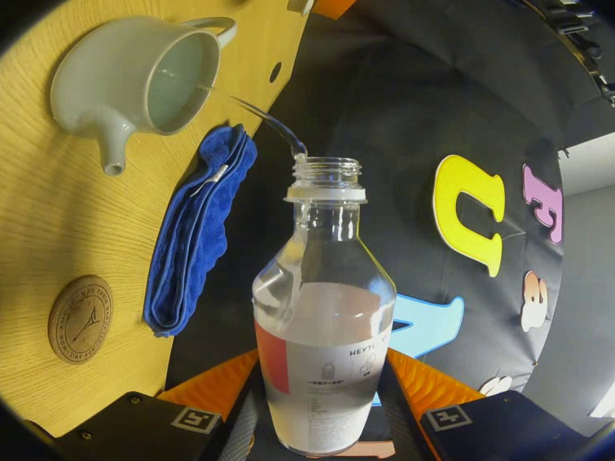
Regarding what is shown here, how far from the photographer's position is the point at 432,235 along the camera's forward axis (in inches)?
20.71

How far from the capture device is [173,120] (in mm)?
87

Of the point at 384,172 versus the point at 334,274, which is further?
the point at 384,172

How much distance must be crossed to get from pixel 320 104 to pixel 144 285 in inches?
21.96

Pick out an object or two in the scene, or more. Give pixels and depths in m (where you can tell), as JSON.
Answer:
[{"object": "water bottle", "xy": [322, 318]}, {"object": "open teapot", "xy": [135, 82], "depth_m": 0.050}]

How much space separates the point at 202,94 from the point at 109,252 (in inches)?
6.00

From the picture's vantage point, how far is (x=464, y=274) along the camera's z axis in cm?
52.6

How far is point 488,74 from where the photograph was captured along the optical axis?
0.496 m

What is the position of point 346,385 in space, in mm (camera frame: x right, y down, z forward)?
(15, 72, 88)

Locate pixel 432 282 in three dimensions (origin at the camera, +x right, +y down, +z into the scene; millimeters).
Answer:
(265, 125, 501)

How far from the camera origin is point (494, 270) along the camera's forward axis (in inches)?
21.82

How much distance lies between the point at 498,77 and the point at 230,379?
945 millimetres

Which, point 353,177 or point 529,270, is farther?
point 529,270

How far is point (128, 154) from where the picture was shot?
14.8cm

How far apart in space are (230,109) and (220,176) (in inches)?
4.97

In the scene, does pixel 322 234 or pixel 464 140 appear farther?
pixel 464 140

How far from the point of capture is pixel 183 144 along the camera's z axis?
0.764 feet

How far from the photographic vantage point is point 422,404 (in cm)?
7.1
